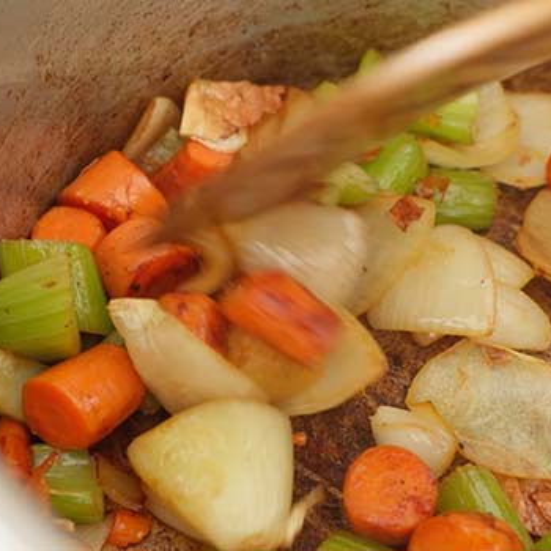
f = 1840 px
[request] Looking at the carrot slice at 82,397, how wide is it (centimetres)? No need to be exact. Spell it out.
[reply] Two centimetres.
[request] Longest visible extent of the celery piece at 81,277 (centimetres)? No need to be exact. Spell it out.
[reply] Three centimetres.
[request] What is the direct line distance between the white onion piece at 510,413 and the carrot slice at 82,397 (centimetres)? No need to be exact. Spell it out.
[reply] Ten centimetres.
